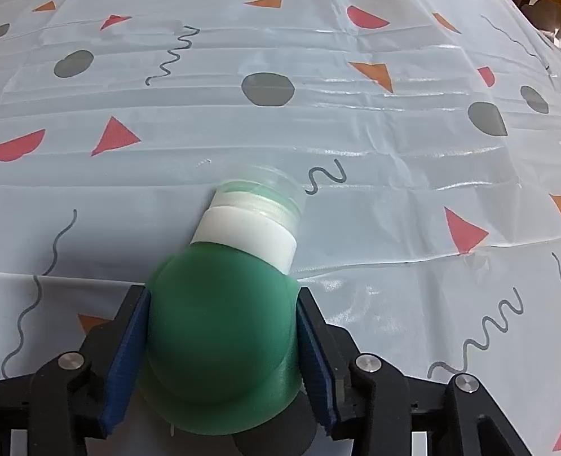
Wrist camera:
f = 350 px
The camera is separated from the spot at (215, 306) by 9.8 centimeters.
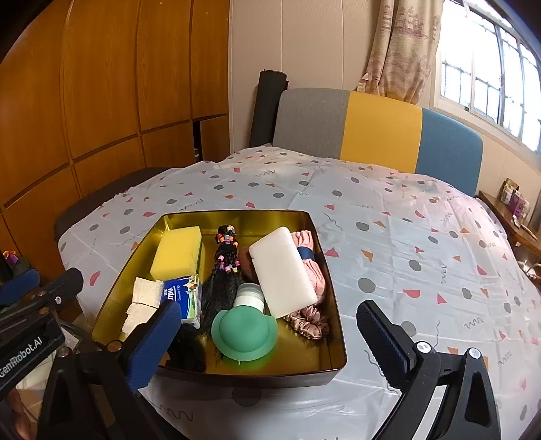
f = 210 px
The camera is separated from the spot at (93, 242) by 37.9 centimeters.
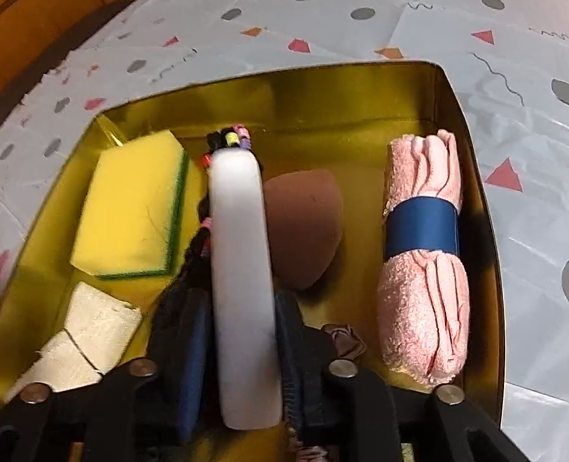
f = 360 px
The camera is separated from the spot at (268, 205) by 18.2 centimeters.
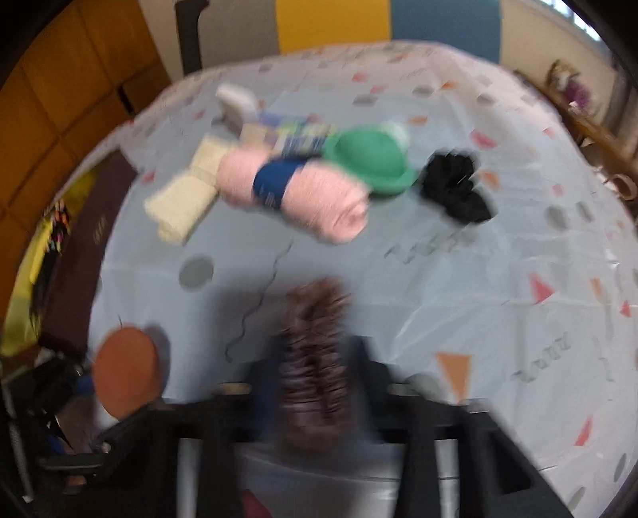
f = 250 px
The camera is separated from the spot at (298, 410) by 9.6 centimeters.
